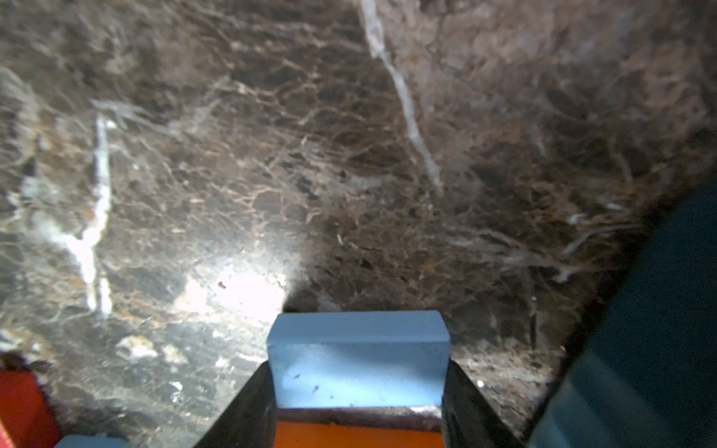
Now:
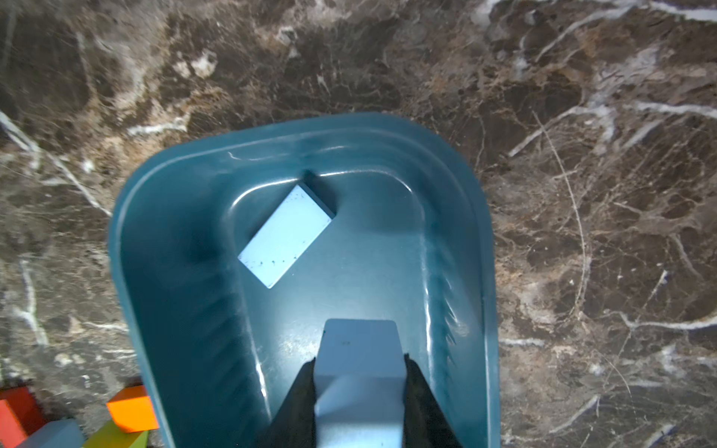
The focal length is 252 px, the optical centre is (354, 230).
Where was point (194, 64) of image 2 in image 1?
out of view
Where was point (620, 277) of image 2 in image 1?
out of view
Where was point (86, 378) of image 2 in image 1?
[178, 387]
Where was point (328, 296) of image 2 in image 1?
out of view
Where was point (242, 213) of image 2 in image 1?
out of view
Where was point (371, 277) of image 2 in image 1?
out of view
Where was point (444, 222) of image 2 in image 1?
out of view
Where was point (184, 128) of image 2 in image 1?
out of view
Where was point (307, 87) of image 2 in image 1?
out of view
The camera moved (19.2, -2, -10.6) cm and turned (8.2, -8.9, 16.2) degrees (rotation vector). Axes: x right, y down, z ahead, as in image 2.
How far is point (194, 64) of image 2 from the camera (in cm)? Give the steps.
Match in image 1: out of view, so can't triangulate
Depth ≈ 15.5 cm
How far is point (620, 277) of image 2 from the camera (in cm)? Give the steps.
Match in image 1: out of view, so can't triangulate
Depth ≈ 15.7 cm
